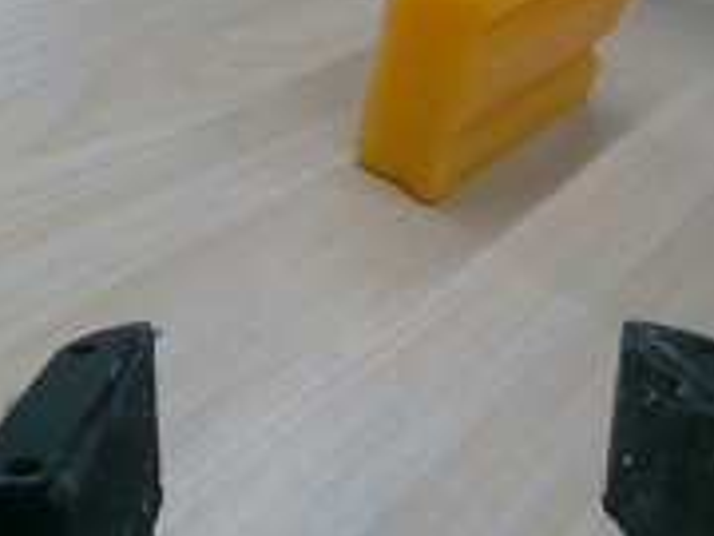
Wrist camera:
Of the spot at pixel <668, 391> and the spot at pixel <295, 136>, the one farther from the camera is the spot at pixel <295, 136>.
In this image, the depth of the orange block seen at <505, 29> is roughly 22.0 cm.
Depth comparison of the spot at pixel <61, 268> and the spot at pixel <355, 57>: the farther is the spot at pixel <355, 57>.
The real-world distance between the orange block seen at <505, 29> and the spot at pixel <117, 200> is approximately 10.6 cm.
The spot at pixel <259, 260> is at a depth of 21.0 cm.
